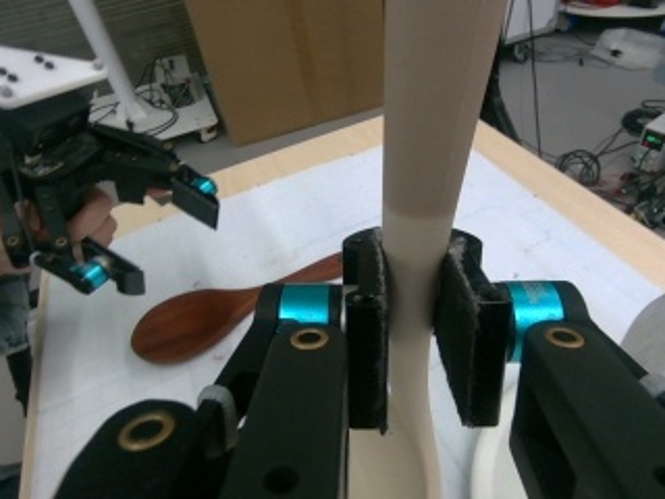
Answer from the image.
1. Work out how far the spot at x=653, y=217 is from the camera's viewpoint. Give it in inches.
Approximately 50.0 in.
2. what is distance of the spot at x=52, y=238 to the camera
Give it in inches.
Approximately 10.4 in.
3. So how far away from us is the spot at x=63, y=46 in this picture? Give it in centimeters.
Approximately 220.1 cm.
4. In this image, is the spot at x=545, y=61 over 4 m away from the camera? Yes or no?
No.
